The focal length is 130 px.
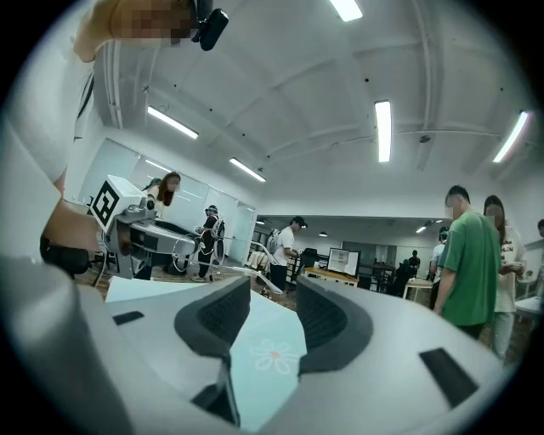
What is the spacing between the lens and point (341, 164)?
3.248m

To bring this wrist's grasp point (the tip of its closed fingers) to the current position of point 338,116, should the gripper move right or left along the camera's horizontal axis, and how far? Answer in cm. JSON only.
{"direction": "right", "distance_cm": 132.3}

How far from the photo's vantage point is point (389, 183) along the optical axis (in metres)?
2.504

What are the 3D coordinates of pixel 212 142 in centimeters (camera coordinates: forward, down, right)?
(338.6, -221.8, -179.8)

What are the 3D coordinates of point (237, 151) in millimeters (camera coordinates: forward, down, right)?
(3663, -1971, -1044)

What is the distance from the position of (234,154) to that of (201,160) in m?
1.055

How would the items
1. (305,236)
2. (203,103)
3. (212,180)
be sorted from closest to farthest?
(203,103)
(212,180)
(305,236)

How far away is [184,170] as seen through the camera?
3297mm

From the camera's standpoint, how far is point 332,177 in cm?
356.3

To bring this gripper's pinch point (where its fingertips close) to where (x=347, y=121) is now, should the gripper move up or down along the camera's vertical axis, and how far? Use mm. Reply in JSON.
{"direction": "up", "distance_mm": 1924}

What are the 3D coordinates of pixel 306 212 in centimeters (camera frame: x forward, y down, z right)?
(380.3, -7.5, 106.1)

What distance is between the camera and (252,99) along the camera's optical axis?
6.661 feet

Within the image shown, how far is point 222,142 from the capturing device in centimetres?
333.4

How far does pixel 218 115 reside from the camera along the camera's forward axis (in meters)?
2.455

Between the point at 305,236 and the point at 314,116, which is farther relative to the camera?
the point at 305,236

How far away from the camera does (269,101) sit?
6.659 feet

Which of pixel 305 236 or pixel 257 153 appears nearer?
pixel 257 153

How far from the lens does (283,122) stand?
97.58 inches

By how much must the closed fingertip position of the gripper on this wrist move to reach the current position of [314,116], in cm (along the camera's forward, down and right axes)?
(204.7, -205.0, 87.1)

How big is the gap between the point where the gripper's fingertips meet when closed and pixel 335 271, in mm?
2643

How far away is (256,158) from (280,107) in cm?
177.1

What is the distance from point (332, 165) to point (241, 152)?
2.748 m

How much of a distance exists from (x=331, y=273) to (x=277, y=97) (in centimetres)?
344.5

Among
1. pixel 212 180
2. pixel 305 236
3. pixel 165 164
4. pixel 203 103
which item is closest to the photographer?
pixel 203 103

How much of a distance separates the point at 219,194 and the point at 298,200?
263.5 centimetres

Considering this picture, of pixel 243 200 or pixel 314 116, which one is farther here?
pixel 243 200

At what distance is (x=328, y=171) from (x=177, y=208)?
15.406 feet
